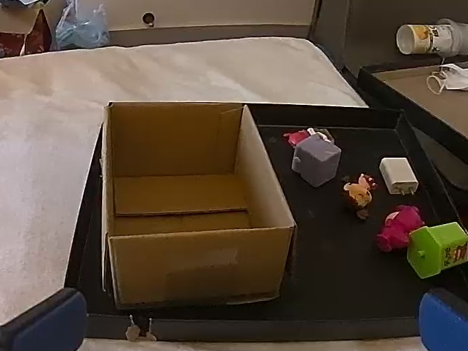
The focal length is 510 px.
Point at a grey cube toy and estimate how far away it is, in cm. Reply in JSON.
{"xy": [316, 156], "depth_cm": 59.6}
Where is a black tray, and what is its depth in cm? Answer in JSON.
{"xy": [347, 289], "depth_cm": 49.8}
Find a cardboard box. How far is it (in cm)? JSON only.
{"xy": [194, 206], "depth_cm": 55.0}
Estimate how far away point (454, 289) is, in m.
0.510
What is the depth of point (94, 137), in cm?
65.2
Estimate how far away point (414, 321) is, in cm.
44.0
